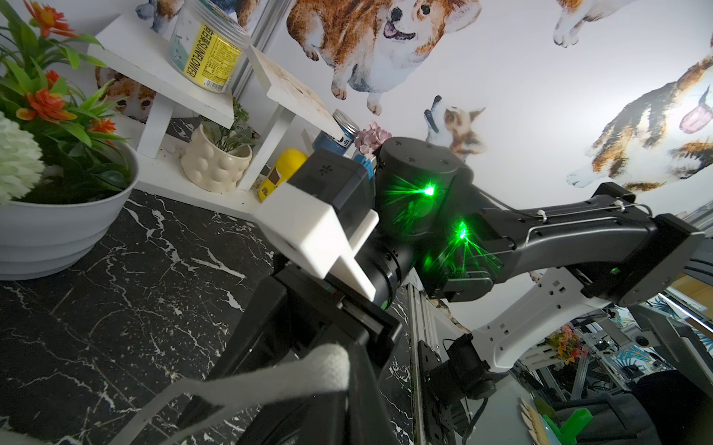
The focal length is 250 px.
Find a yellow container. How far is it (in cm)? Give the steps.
Pixel: (293, 158)
Edge pixels: (258, 194), (299, 151)
Size in the image = √((299 - 258)² + (194 - 151)²) = 59 px
Physical size ≈ 12.1 cm
Distance from the camera = focal length × physical size / size in the image = 250 × 12.1 / 59 = 51.3 cm
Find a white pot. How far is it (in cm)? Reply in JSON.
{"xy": [214, 169], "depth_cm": 42.0}
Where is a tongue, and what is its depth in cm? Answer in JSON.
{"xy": [390, 30], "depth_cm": 58.9}
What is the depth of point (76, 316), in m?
0.24
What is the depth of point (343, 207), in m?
0.11
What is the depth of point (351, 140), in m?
0.49
